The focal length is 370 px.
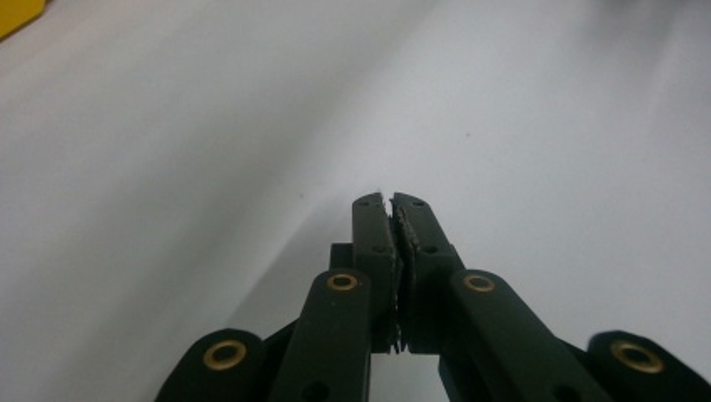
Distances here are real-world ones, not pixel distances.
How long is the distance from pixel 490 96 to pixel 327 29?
3.19 inches

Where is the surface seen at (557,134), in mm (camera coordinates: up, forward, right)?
(30, 161, 90)

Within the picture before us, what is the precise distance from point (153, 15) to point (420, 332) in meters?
0.171

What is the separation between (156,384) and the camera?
0.106 m

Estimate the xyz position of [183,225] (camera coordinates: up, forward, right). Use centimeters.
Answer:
(-0.8, 12.4, -5.9)

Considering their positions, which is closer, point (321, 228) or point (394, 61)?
point (321, 228)

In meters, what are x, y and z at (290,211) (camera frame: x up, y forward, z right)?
(-0.004, 0.131, -0.023)

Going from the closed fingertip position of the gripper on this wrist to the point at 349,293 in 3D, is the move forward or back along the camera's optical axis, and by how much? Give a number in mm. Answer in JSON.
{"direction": "back", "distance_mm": 47}

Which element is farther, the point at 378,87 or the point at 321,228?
the point at 378,87

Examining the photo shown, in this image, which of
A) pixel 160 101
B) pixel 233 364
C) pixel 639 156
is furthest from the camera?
pixel 639 156

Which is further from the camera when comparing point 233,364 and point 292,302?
point 292,302

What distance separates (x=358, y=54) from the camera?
0.165 meters

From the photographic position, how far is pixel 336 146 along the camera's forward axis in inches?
5.67

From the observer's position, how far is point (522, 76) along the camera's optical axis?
0.567 feet

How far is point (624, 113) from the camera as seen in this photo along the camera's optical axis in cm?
17.2

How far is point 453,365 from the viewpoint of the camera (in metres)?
0.068

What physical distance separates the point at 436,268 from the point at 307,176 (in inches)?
2.97

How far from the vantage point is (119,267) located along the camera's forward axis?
116 mm

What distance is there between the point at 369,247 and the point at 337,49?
0.117 m

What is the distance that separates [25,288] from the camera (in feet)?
0.362

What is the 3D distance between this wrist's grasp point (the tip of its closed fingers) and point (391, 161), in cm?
3.9

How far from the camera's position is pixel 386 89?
0.159 meters

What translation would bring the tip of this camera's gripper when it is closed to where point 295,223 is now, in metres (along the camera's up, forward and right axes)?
(0.000, 0.016, -0.031)

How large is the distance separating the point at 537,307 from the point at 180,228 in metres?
0.128

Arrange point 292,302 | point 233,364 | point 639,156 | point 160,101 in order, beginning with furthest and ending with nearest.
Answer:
point 639,156, point 160,101, point 292,302, point 233,364

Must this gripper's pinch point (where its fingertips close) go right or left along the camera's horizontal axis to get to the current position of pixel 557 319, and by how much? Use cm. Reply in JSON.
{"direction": "right", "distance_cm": 6.2}

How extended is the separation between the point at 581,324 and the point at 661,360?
0.087 meters
